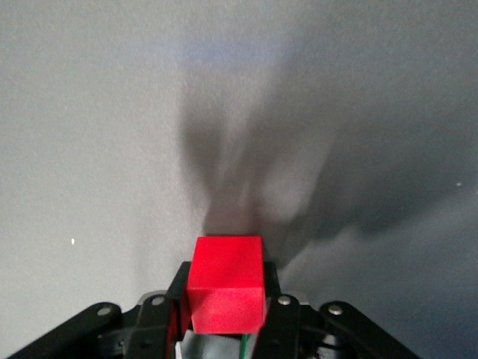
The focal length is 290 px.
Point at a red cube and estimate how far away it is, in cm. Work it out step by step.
Position in the image: (225, 283)
Edge pixels: (225, 235), (225, 333)
Size in the image = 333 - 235 = 98 px
Actual size ≈ 4.7 cm
Depth = focal length × actual size / size in the image = 290 × 4.7 / 98 = 13.9 cm
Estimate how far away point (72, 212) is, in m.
0.17
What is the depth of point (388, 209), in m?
0.14
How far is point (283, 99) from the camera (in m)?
0.12
